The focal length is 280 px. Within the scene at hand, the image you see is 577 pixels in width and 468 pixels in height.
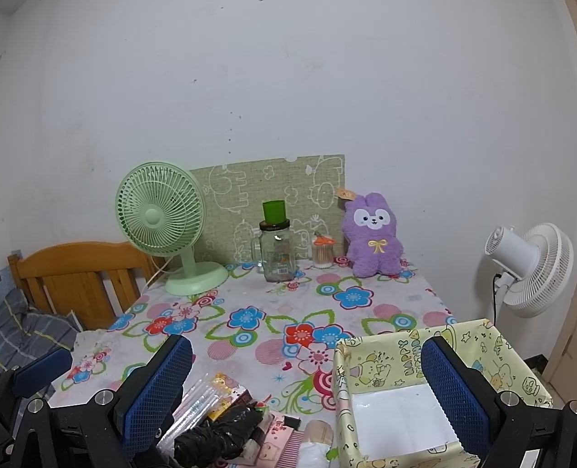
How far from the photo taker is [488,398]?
5.7 cm

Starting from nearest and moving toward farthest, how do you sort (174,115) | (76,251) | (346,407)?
(346,407) < (174,115) < (76,251)

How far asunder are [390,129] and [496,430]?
2.461ft

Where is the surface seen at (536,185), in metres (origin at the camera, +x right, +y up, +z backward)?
(0.838, 0.194, -0.667)

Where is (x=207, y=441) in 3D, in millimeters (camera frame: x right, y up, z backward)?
(-78, -187, -197)

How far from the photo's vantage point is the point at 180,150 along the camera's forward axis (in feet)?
2.397

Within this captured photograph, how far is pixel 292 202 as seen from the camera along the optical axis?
0.758m

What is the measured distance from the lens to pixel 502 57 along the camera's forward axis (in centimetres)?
56.3

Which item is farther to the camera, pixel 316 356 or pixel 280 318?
pixel 280 318

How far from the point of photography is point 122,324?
1.715 feet

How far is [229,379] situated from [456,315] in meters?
0.846

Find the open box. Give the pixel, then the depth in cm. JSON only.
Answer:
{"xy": [404, 420], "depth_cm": 24.5}

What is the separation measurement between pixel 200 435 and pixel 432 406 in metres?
0.261

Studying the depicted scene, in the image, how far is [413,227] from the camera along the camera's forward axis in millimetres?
750

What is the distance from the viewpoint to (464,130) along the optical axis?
65.7 centimetres

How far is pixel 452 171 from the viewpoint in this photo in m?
0.696

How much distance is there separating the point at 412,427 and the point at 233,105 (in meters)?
0.778
